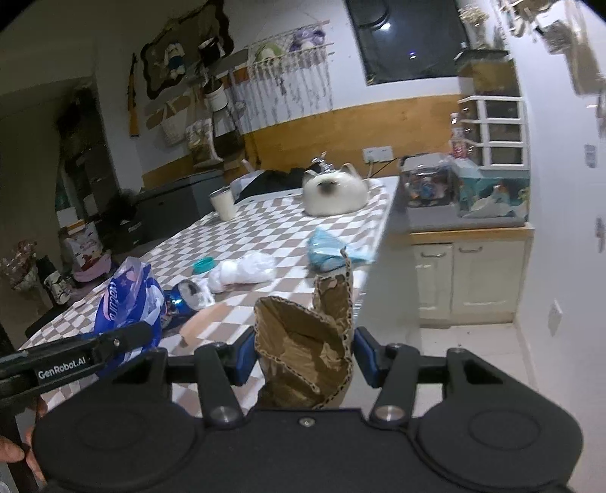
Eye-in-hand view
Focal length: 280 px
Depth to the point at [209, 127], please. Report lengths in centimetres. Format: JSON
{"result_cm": 173.1}
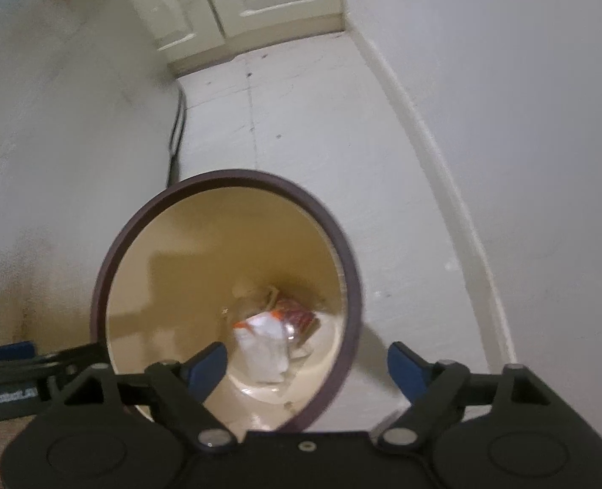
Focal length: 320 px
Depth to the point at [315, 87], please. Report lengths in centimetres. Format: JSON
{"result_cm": 68.4}
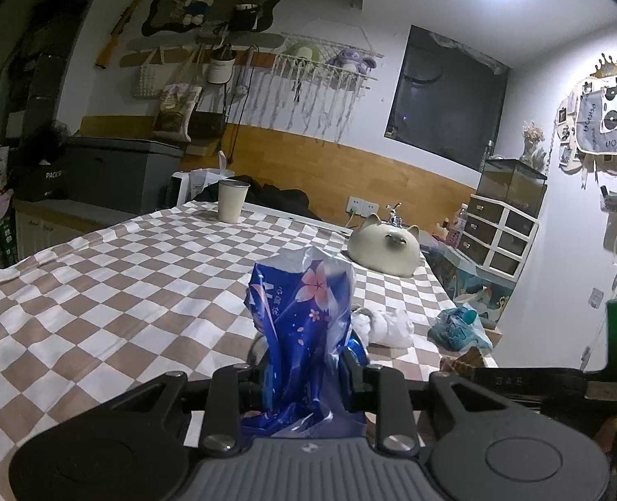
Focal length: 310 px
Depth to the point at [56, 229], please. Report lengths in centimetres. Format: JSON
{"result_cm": 126.6}
